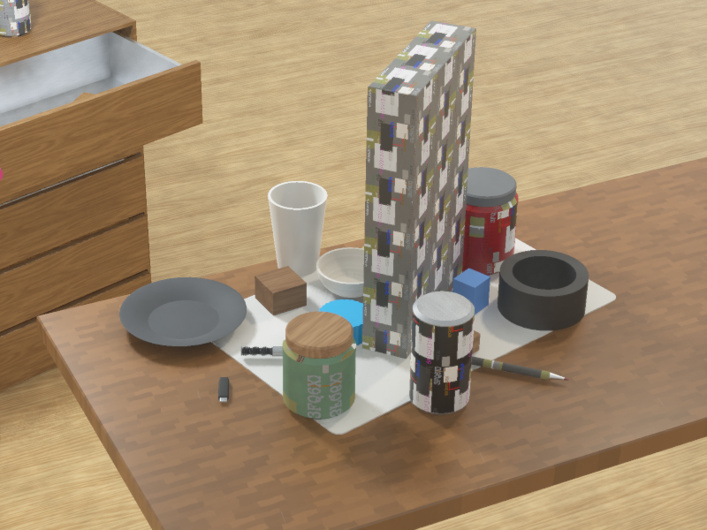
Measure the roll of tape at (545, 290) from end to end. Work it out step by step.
Actual size ≈ 10.2 cm
Endpoints: (499, 286), (586, 294)
Apparent size = √((586 − 499)² + (294 − 286)²) = 87 px
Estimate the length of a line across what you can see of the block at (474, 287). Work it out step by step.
Actual size ≈ 4.8 cm
Endpoints: (461, 273), (488, 301)
Apparent size = √((488 − 461)² + (301 − 273)²) = 39 px
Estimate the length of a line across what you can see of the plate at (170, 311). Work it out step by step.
Actual size ≈ 14.8 cm
Endpoints: (119, 311), (246, 311)
Apparent size = 246 − 119 = 127 px
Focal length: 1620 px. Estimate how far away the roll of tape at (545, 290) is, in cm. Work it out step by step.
Distance from the camera = focal length × actual size / apparent size = 1620 × 10.2 / 87 = 189.9 cm
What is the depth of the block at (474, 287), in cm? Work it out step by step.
Distance from the camera = focal length × actual size / apparent size = 1620 × 4.8 / 39 = 199.4 cm
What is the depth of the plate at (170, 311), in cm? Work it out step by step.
Distance from the camera = focal length × actual size / apparent size = 1620 × 14.8 / 127 = 188.8 cm
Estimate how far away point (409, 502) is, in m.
1.636
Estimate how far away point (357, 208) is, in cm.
360.5
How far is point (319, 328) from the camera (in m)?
1.729
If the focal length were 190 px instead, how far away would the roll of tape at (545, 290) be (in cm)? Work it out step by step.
Distance from the camera = focal length × actual size / apparent size = 190 × 10.2 / 87 = 22.3 cm
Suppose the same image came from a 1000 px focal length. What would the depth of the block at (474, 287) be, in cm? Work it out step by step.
Distance from the camera = focal length × actual size / apparent size = 1000 × 4.8 / 39 = 123.1 cm
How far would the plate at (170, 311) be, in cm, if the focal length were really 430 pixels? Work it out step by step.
Distance from the camera = focal length × actual size / apparent size = 430 × 14.8 / 127 = 50.1 cm
